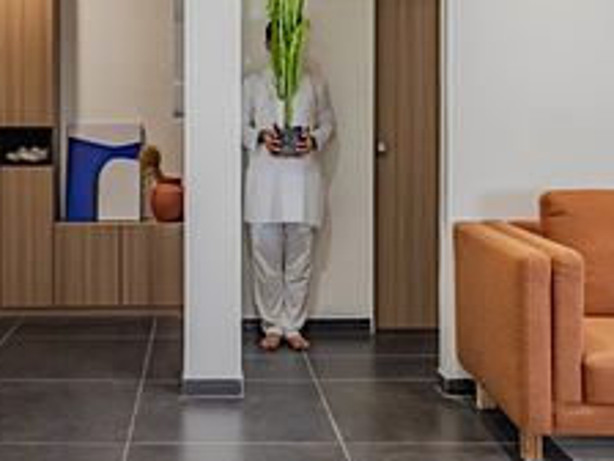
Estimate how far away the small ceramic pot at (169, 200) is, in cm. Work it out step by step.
Edges: (166, 178), (166, 222)
Real size ≈ 28.4 cm
Apparent size = 222 - 178 = 44 px
Focal length ≈ 870 px
Distance from the camera = focal length · real size / apparent size = 870 · 28.4 / 44 = 561.5 cm
